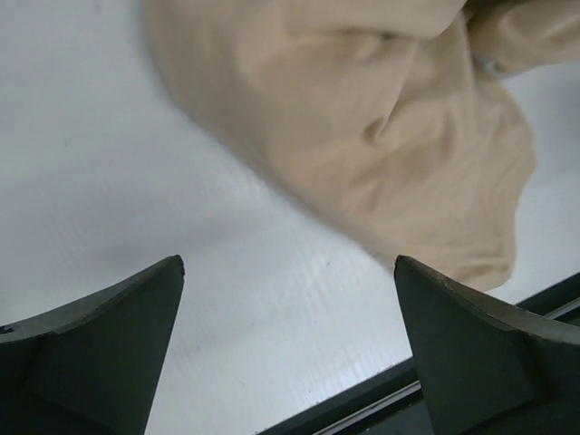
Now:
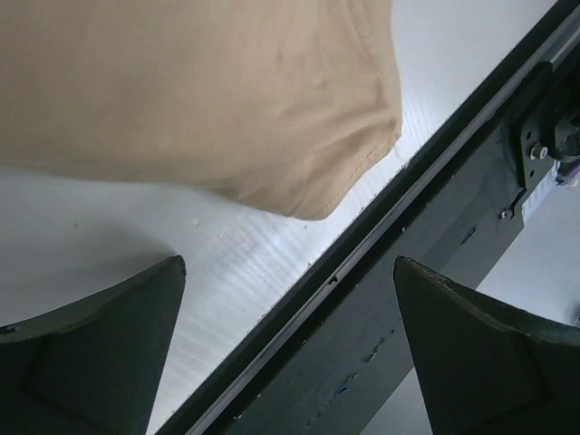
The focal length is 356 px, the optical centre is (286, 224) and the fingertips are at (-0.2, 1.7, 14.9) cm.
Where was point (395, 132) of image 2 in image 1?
[506, 274]
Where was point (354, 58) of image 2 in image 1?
[488, 228]
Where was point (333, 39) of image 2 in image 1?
[478, 216]
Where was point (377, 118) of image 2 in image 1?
[496, 261]
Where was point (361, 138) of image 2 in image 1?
[483, 269]
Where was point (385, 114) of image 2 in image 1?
[501, 260]
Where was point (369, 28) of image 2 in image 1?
[500, 215]
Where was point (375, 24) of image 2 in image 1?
[504, 214]
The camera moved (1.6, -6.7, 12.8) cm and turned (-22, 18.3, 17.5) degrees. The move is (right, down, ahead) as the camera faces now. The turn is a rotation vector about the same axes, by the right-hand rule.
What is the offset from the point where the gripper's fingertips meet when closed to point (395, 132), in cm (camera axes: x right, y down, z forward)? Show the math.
In image 1: (506, 274)
Lens distortion: small
Without the rotation = (506, 274) rotated by (22, -18.3, -17.5) degrees = (362, 91)
Disparity in y = 91 - 132 = -41 px
Pixels from centre = 91 - 224 = -133 px
Depth = (focal length × move down - pixels from centre × move ahead) / disparity = (356 × (-6.7) - (-133) × 12.8) / (-41) = (-2385.2 - (-1702.4)) / (-41) = -682.8 / (-41) = 16.7 cm
Right of the camera = (x - centre x) × depth / focal length = (395 - 286) × 16.7 / 356 = 5.1 cm
Down from the camera = (y - centre y) × depth / focal length = (132 - 224) × 16.7 / 356 = -4.3 cm
Offset = (right, down, depth) - fingertips = (5.1, -4.3, 16.7) - (-0.2, 1.7, 14.9) = (5.3, -6.0, 1.8) cm
Between the fingers? no
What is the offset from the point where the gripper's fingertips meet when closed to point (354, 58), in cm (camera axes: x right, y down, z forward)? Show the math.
In image 1: (488, 228)
Lens distortion: small, but the shift is too small to rely on once the turn is undone
Depth ≈ 15.0 cm
Right of the camera = (x - centre x) × depth / focal length = (354 - 286) × 15.0 / 356 = 2.9 cm
Down from the camera = (y - centre y) × depth / focal length = (58 - 224) × 15.0 / 356 = -7.0 cm
Offset = (right, down, depth) - fingertips = (2.9, -7.0, 15.0) - (-0.2, 1.7, 14.9) = (3.1, -8.7, 0.1) cm
Between the fingers? no
